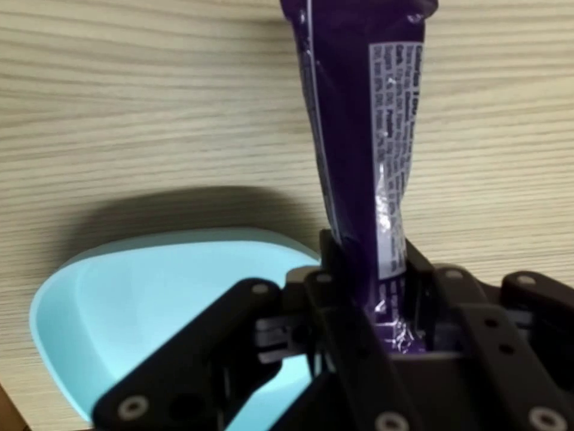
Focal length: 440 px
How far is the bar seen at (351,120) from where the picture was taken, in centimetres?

11.7cm

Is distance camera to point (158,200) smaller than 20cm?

no

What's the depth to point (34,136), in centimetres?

21.5cm

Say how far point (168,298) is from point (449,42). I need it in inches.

8.3in

